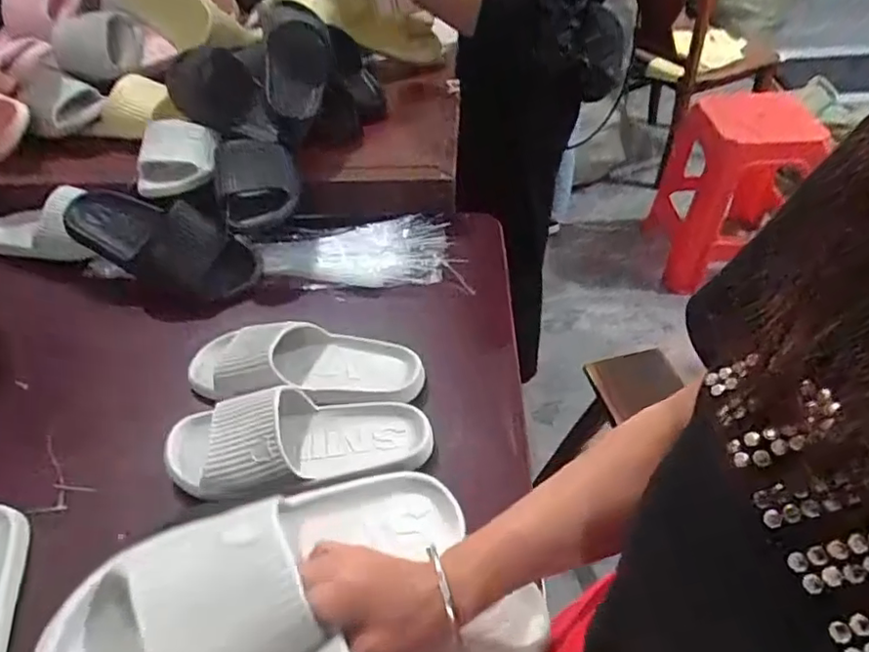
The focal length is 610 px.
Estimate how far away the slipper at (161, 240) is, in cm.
82.9
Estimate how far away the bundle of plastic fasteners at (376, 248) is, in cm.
84.8
